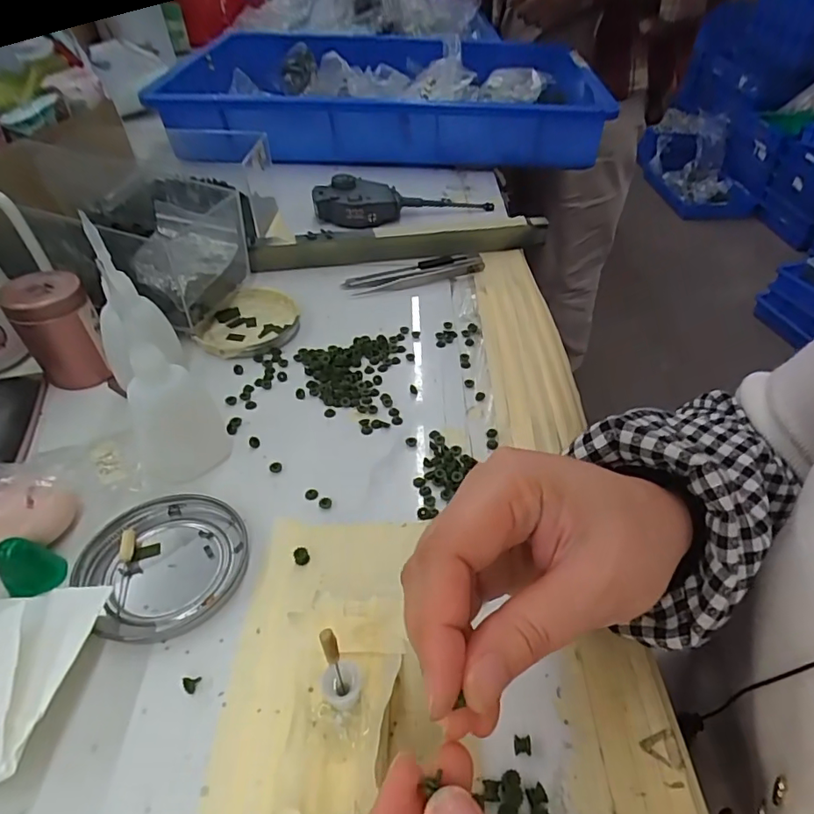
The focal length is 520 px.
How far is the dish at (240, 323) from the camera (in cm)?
40.8
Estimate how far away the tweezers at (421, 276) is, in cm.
47.5
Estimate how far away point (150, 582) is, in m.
0.264
